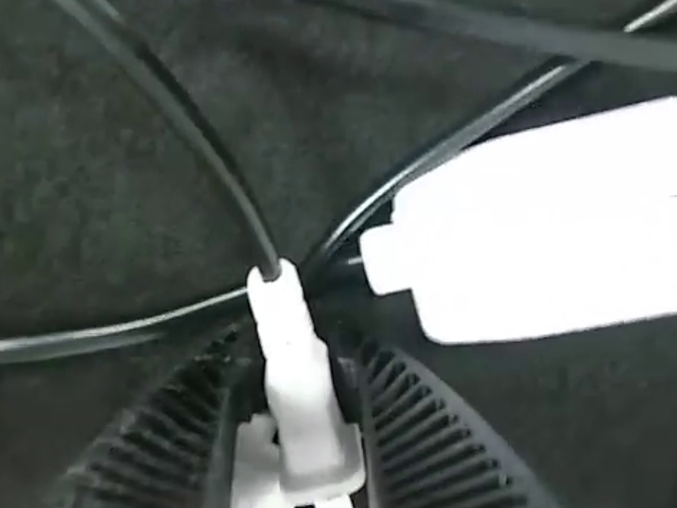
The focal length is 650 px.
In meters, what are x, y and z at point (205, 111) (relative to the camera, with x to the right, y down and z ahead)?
(-0.023, -0.025, 0.113)

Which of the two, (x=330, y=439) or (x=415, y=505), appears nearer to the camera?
(x=415, y=505)

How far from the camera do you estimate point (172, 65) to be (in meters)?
0.110

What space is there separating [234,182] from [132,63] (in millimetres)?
22

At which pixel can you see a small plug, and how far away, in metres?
(309, 445), 0.116 metres

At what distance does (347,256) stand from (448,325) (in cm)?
2.3

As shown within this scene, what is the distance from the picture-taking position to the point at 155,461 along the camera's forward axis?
91 mm

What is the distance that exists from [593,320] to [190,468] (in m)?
0.069

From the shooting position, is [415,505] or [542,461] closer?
[415,505]

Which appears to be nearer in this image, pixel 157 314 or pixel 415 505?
pixel 415 505

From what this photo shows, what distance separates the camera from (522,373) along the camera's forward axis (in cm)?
13.4

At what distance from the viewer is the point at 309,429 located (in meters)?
0.116

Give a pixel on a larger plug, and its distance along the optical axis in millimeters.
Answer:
[564,230], 104 millimeters

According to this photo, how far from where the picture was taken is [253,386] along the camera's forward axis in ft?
0.381

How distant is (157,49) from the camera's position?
10.9 centimetres

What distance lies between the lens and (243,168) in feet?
0.383

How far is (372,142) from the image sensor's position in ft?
0.380

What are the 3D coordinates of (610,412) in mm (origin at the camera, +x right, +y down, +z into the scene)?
(57, 34, 138)

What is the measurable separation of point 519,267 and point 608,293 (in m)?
0.015
